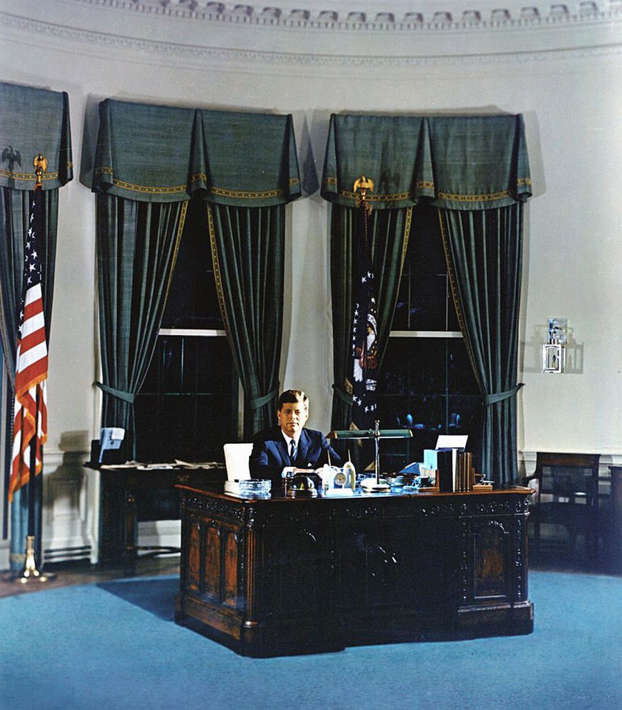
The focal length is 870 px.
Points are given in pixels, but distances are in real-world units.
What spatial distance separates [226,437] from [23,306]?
230cm

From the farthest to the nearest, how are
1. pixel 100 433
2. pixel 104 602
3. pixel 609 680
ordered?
pixel 100 433 > pixel 104 602 > pixel 609 680

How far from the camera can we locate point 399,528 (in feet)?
16.8

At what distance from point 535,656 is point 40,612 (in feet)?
10.0

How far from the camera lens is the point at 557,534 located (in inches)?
303

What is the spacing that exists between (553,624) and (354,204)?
3.96 m

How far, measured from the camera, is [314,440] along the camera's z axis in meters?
5.51

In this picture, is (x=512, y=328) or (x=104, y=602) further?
(x=512, y=328)

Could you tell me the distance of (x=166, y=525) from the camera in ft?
24.5

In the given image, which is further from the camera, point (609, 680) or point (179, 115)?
point (179, 115)

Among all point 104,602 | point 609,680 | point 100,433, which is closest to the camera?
point 609,680

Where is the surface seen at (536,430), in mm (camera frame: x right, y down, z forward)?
(2021, 675, 7828)

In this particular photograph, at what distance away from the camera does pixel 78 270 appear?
23.8 feet

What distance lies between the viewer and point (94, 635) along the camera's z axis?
16.7ft

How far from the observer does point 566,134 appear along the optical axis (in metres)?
7.68

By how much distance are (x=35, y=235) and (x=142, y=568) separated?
2689mm

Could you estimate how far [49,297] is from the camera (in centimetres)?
698

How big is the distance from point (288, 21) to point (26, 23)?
221cm

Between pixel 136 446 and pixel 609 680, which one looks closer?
pixel 609 680

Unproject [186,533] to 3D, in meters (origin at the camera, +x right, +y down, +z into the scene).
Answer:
(-0.78, 1.12, 5.45)

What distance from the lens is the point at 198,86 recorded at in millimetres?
7484

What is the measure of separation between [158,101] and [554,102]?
3.43 meters

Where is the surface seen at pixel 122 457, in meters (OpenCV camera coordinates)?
(-1.52, 0.82, 7.03)
